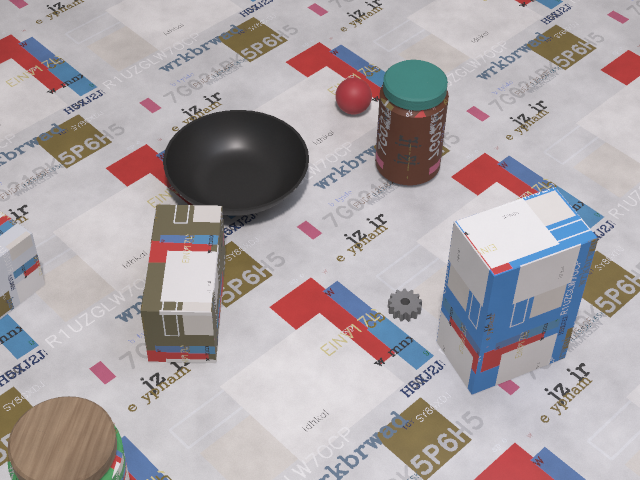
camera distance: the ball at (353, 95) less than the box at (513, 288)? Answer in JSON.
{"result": false}
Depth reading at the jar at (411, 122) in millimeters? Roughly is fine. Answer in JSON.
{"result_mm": 1150}
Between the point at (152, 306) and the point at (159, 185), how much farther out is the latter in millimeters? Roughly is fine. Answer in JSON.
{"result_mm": 202}
